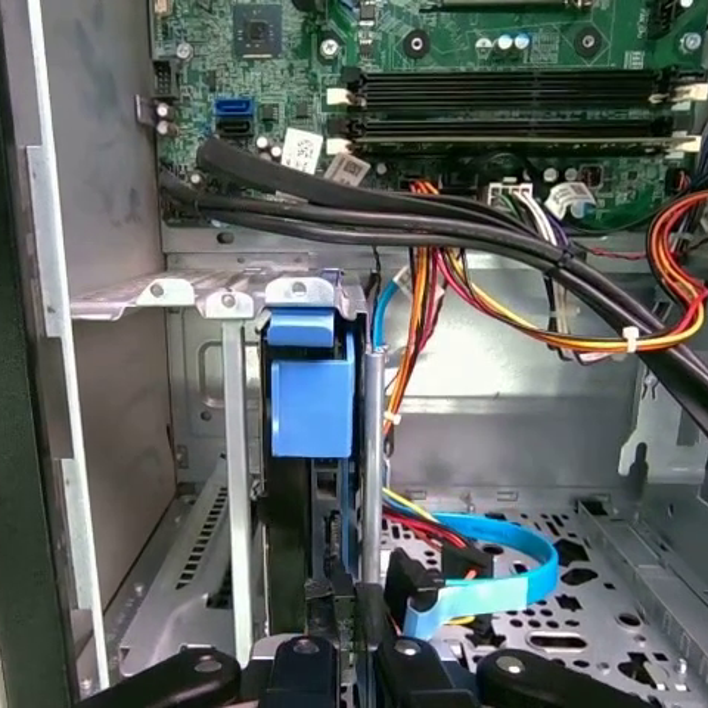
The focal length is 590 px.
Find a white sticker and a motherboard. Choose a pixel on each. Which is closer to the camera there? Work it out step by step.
White sticker: at (303, 146), depth ≈ 20.6 cm
Motherboard: at (480, 99), depth ≈ 25.5 cm
Comparison: 20.6 < 25.5
Answer: white sticker
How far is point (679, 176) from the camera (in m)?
0.26
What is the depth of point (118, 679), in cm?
17.4
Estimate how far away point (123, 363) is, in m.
0.25
